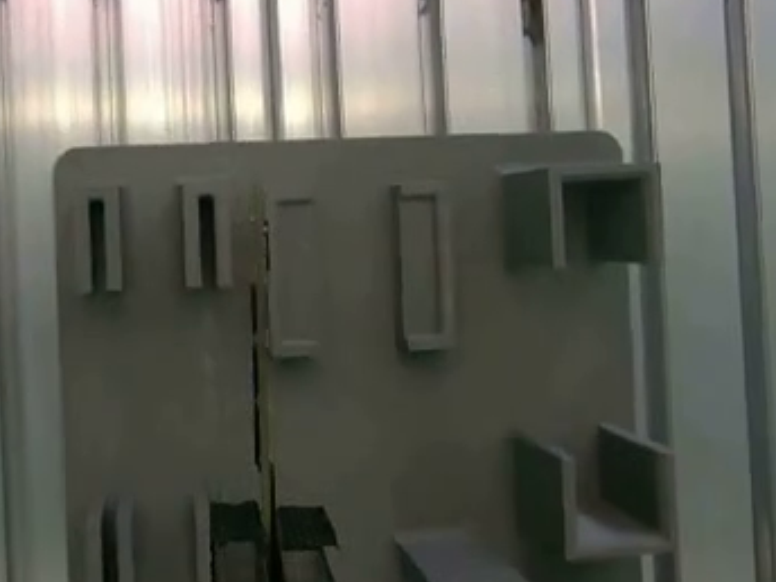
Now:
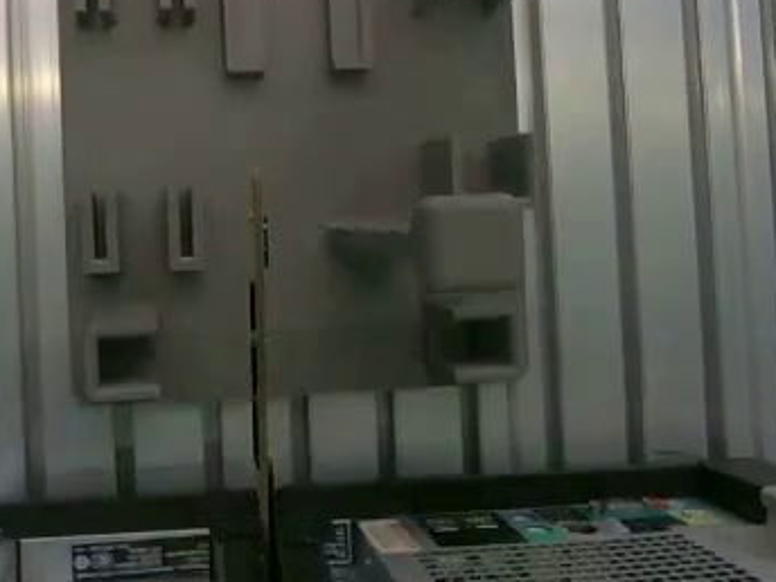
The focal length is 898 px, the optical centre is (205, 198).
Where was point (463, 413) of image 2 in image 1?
out of view
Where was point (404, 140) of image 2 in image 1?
[493, 428]
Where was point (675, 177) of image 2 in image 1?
out of view
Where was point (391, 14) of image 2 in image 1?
[476, 267]
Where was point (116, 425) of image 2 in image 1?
out of view
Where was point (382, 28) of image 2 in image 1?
[465, 285]
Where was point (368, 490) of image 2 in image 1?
out of view
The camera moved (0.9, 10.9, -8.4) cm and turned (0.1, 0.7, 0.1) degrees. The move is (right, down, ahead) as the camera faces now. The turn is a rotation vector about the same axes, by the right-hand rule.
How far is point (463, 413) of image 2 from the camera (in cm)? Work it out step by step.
Match in image 1: out of view, so can't triangulate
Depth by eye ≈ 40.9 cm
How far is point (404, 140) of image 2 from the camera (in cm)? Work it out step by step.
Match in image 1: (493, 428)
Lens distortion: small
With the camera's turn undone = (493, 428) rotated by (-0.1, -0.7, -0.1) degrees = (481, 428)
Shift in y = 428 − 140 = 288 px
Pixels from centre = 428 − 198 = 230 px
Depth = (focal length × move down − pixels from centre × move ahead) / shift = (898 × 10.9 − 230 × (-8.4)) / 288 = (9788.2 − (-1932)) / 288 = 11720.2 / 288 = 40.7 cm
